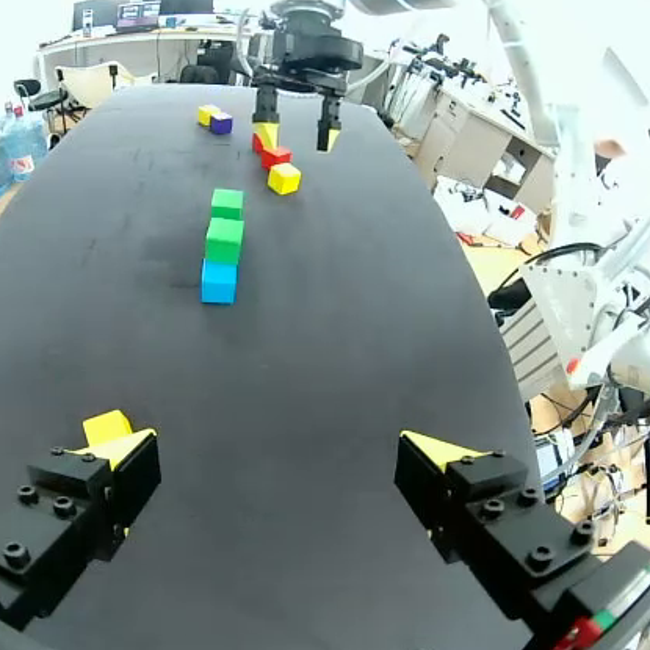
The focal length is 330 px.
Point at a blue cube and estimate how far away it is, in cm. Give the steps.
Location: (218, 276)
Endpoints: (217, 302), (220, 263)
Size in pixels = √((220 - 217)² + (302 - 263)²) = 39 px
Physical size ≈ 3.6 cm
Distance from the camera = focal length · physical size / size in pixels = 330 · 3.6 / 39 = 30.5 cm
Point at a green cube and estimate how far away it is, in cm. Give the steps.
Location: (224, 234)
Endpoints: (221, 263), (226, 219)
Size in pixels = √((226 - 221)² + (263 - 219)²) = 44 px
Physical size ≈ 4.0 cm
Distance from the camera = focal length · physical size / size in pixels = 330 · 4.0 / 44 = 30.0 cm
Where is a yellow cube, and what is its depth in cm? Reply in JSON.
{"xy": [284, 176], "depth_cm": 40.6}
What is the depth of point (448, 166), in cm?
170.6
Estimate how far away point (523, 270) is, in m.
0.54
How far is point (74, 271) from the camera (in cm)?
30.2
